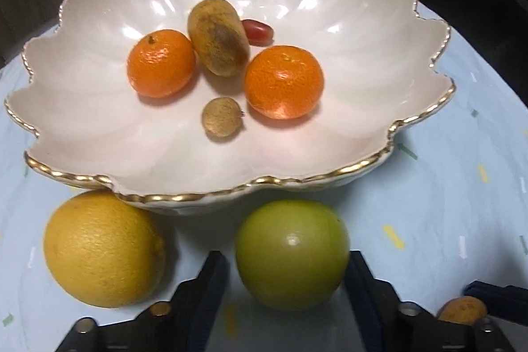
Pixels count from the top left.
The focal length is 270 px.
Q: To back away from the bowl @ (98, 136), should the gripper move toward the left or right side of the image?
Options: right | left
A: right
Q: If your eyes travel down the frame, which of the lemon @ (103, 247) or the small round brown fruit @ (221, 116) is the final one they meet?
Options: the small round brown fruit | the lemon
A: the lemon
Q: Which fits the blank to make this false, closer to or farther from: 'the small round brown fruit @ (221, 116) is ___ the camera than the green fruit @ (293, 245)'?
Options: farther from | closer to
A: closer to
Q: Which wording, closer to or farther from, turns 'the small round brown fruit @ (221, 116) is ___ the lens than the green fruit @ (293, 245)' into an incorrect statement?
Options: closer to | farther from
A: closer to
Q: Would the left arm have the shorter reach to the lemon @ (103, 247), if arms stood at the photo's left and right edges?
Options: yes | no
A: yes
